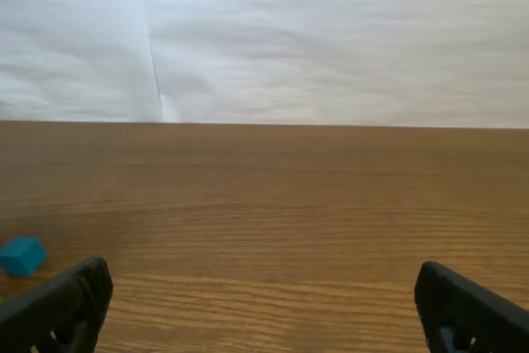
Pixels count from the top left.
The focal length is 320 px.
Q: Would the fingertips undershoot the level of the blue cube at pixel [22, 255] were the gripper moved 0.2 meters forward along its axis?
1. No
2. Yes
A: 1. No
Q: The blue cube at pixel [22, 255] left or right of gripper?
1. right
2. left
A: 2. left
